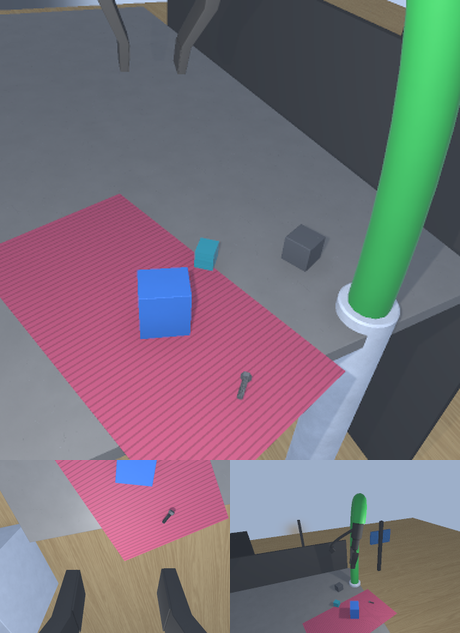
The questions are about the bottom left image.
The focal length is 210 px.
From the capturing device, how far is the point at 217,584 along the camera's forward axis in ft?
5.640

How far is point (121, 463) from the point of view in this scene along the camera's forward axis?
34.9cm

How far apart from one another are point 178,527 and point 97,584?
142.4cm

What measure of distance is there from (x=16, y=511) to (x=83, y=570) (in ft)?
4.173

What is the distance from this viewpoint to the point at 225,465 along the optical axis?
0.410m

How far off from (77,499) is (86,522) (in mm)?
60

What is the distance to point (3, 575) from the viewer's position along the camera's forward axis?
123.7 cm

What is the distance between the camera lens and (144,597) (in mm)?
1876

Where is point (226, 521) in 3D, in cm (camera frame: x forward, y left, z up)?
(139.9, -75.6, 16.8)

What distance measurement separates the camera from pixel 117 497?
1.526ft

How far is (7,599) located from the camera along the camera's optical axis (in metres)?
1.234

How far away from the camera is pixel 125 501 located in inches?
18.43

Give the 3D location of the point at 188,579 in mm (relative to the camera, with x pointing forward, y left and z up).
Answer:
(1715, -610, -275)

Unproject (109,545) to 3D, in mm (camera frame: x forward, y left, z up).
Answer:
(1586, 42, 6)

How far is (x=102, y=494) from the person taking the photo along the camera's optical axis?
0.463 metres

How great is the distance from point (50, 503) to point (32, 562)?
1.156 meters
